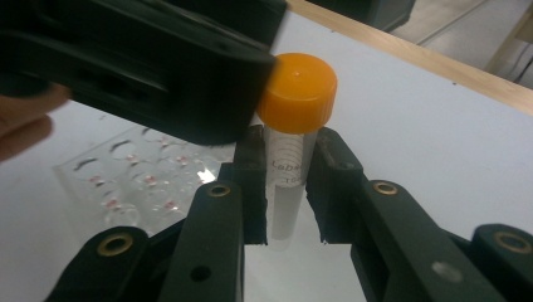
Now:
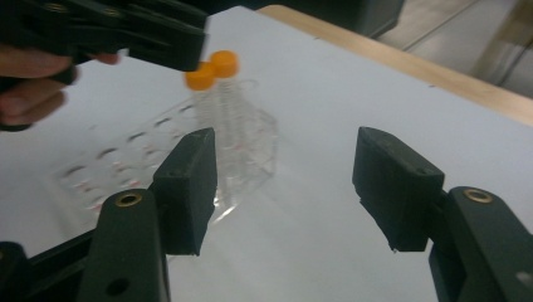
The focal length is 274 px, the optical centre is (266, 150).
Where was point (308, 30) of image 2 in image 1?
[323, 23]
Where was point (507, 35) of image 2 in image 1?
[522, 34]
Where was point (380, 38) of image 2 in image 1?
[393, 32]
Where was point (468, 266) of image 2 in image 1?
on the gripper
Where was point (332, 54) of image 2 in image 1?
[349, 48]
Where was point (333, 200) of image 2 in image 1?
hidden
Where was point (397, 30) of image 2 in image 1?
[410, 26]
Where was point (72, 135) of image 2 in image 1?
[81, 125]
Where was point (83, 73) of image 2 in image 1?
hidden
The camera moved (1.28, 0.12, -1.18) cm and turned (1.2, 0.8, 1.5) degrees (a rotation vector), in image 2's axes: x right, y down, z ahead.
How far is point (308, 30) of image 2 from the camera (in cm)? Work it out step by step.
Match in image 1: (323, 23)
Lens distortion: small
With the camera's turn undone = (323, 23) rotated by (-1.2, -0.8, -1.5) degrees = (315, 29)
Parallax in x = 315 - 308 = 7 px, too small to triangulate
Depth ≈ 53.1 cm
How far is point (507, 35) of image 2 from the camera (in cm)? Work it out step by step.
Match in image 1: (522, 34)
Lens distortion: small
With the camera's turn undone = (522, 34) rotated by (-1.2, -0.8, -1.5) degrees = (510, 36)
Parallax in x = 510 - 507 = 3 px, too small to triangulate
Depth ≈ 117.2 cm
